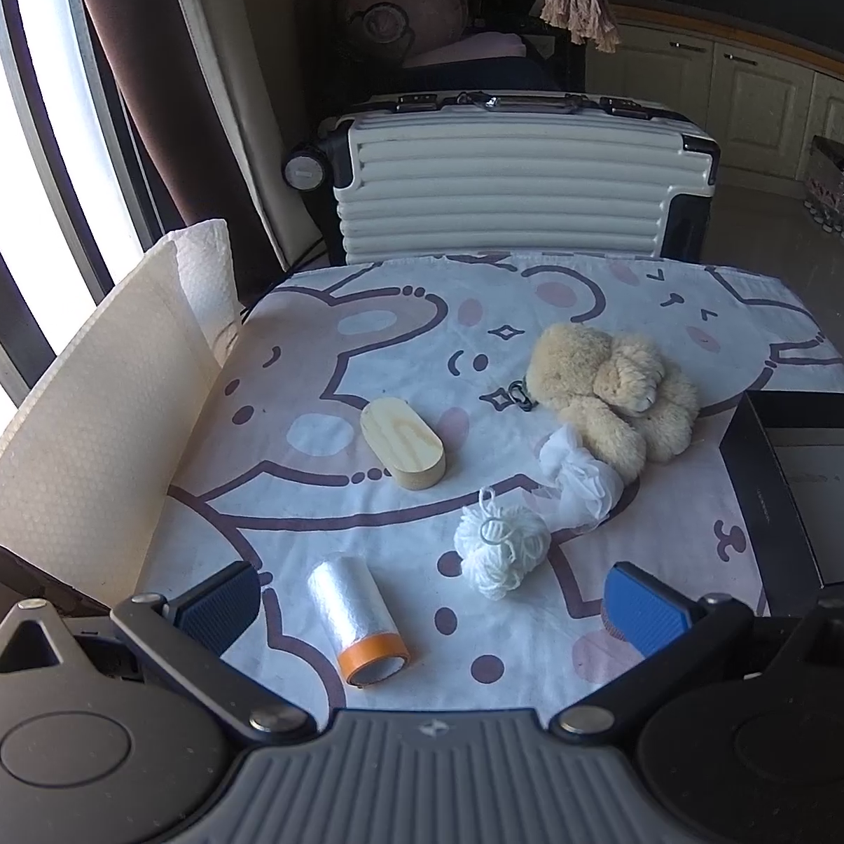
Operator: Out of the white ribbed suitcase at (462,171) and the plastic bag roll, which is the smaller object in actual size?
Robot: The plastic bag roll
Operator: The white ribbed suitcase at (462,171) doesn't move. Which way, right or left, does the bear-print cloth at (279,482) need to travel in the image to reach it?
Robot: Right
Operator: To get the white ribbed suitcase at (462,171) over to the plastic bag roll, would it have to move closer to the camera or farther from the camera?
Robot: Closer
